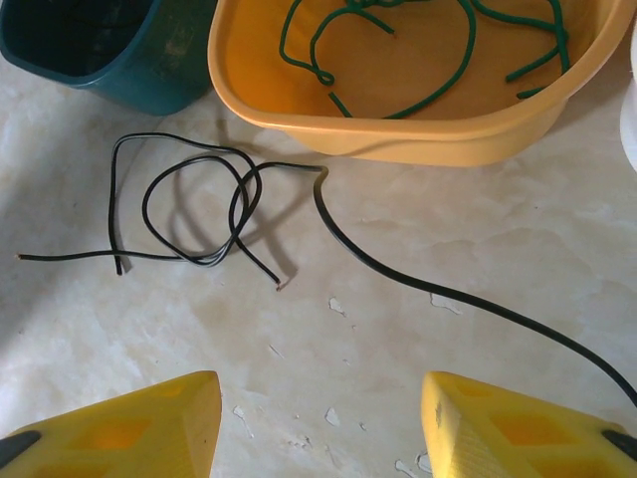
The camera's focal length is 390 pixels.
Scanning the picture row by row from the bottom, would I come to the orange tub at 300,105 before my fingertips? No.
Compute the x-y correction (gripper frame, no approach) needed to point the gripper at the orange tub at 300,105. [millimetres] Aligning the claw with the orange tub at 300,105 in the gripper's own frame takes 11 millimetres left and 46 millimetres up.
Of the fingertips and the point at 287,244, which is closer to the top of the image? The point at 287,244 is nearer the top of the image than the fingertips.
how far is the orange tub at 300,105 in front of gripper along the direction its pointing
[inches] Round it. Along where the gripper points, the separation between its tips and the orange tub at 300,105 is 7 inches.
